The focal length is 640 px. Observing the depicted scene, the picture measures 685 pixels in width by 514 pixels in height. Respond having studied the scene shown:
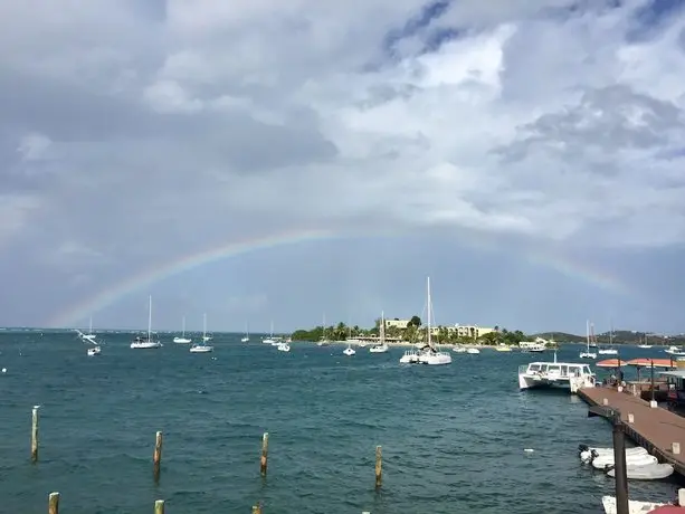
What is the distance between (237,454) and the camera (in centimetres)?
4025

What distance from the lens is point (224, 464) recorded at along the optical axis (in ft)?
121

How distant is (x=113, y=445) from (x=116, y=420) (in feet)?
41.1

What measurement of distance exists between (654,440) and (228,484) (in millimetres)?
23409

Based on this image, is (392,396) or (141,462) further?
(392,396)

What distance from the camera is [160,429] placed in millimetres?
49312

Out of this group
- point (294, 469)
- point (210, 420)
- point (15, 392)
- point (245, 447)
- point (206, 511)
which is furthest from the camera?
point (15, 392)

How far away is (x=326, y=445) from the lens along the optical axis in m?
44.2

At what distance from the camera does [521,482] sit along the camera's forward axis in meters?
32.7

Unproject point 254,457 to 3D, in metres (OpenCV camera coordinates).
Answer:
(-5.36, 12.19, 39.12)

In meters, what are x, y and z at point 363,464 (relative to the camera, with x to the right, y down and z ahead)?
(1.24, 12.11, 37.62)

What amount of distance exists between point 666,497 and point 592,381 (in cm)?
5410

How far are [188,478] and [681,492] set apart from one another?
76.8 ft

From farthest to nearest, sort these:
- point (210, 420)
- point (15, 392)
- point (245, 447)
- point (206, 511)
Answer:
point (15, 392) > point (210, 420) > point (245, 447) > point (206, 511)

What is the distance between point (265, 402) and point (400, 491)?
40.9 m

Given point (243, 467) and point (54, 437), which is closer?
point (243, 467)

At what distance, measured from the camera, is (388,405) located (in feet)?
227

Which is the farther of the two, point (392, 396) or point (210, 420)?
point (392, 396)

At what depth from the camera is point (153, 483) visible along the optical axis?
32.3 meters

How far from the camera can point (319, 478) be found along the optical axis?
34031 millimetres

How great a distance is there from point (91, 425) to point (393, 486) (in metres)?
30.5

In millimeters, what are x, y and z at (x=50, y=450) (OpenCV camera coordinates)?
(-18242, 12126, 40281)

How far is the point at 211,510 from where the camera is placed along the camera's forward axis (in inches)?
1102
